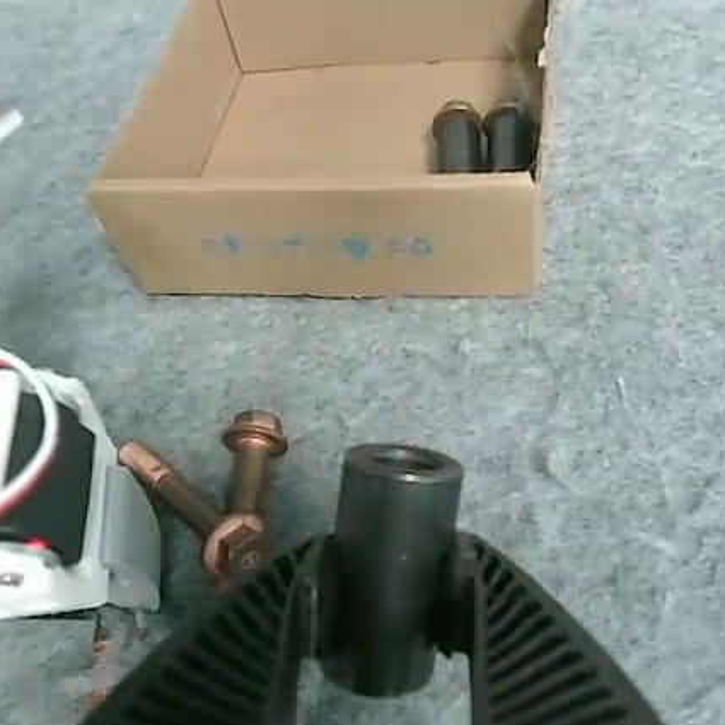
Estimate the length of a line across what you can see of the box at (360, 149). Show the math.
Actual span ≈ 15.4 cm
Opposite edges: (111, 149), (539, 149)
Span in pixels = 539 - 111 = 428 px
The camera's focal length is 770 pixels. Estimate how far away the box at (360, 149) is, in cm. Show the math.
Distance = focal length * actual span / span in pixels = 770 * 15.4 / 428 = 27.7 cm
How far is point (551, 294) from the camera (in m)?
0.270
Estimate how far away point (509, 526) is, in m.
0.222
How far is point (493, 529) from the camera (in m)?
0.222
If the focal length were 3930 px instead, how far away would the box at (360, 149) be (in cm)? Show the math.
Distance = focal length * actual span / span in pixels = 3930 * 15.4 / 428 = 141.4 cm
